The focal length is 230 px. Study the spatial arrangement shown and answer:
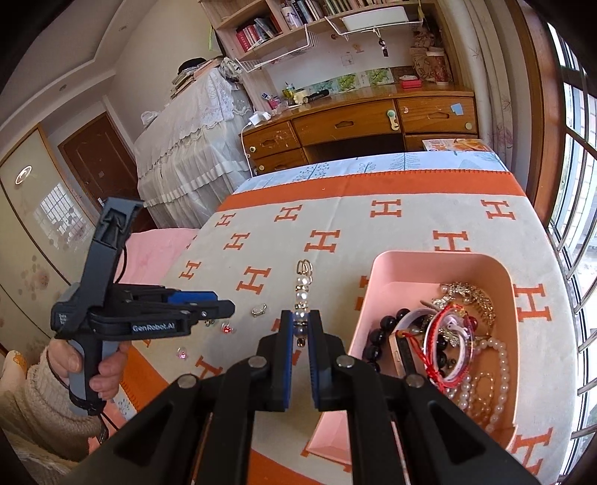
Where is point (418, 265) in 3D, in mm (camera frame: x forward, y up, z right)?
(193, -7, 112)

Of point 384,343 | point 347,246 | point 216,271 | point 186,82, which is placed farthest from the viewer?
point 186,82

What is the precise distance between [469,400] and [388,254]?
0.149 metres

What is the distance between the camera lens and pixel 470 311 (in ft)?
0.535

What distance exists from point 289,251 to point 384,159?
0.967 ft

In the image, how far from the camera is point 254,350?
0.762ft

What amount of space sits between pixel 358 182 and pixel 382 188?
54mm

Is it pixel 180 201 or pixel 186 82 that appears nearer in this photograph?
pixel 186 82

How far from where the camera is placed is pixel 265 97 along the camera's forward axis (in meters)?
1.182

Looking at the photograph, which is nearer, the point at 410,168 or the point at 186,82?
the point at 410,168

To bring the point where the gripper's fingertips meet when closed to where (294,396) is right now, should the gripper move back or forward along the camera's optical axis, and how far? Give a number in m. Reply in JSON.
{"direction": "forward", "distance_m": 0.051}

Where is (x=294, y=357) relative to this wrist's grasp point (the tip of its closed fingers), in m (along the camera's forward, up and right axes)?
(0.081, -0.062, -0.006)

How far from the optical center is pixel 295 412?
169mm

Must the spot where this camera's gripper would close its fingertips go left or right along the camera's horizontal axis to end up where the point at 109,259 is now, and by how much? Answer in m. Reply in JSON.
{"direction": "left", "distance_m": 0.137}

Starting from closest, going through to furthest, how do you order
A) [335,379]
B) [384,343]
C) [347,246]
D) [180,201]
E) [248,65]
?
[335,379]
[384,343]
[347,246]
[248,65]
[180,201]

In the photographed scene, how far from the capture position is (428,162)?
1.181 ft

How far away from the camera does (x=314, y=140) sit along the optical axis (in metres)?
0.986

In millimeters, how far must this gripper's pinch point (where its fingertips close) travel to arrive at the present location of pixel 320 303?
119

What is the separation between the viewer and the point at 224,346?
0.250 meters

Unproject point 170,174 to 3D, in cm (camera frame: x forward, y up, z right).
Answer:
(145.2, 62.9, -97.4)

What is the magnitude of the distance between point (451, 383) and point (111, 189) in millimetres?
3573

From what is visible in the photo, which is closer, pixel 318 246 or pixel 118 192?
pixel 318 246

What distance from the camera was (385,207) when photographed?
31.4cm

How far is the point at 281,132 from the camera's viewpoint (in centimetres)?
101.2

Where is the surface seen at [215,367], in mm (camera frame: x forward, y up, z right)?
(233, -130, -99)

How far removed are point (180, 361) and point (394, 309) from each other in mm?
274

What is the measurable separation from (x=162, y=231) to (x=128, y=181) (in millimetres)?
2374
